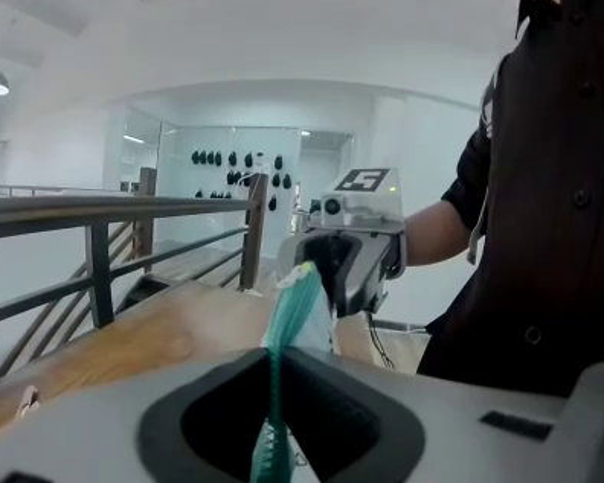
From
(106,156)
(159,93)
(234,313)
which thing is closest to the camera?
(234,313)

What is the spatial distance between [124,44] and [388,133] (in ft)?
12.436

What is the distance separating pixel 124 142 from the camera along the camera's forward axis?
2.700 metres

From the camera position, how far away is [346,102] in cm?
318.1

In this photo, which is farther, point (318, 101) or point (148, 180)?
point (318, 101)

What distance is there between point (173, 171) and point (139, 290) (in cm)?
287.1

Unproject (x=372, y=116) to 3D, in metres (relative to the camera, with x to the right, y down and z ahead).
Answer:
(1.111, -1.876, 3.182)

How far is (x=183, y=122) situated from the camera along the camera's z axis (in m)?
3.737

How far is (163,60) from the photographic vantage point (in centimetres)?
185.9

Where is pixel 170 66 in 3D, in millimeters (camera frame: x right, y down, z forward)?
(-1395, -1948, 1870)

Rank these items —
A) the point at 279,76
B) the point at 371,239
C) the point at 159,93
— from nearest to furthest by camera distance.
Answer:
the point at 371,239 < the point at 279,76 < the point at 159,93

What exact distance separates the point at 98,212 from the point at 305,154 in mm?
4291

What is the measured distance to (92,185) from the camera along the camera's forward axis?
8.072ft

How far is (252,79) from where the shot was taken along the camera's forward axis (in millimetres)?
1838

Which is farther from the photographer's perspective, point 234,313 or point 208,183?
point 208,183

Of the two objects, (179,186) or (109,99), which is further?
(179,186)

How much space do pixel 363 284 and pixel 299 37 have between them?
2.506m

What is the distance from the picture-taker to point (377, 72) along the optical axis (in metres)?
1.736

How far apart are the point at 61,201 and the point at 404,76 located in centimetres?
244.4

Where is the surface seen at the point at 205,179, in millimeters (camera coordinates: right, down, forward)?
(-1840, -1209, 4040)

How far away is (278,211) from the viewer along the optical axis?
4036 mm

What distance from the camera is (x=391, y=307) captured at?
232.8 cm

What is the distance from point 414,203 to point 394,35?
159.9 cm
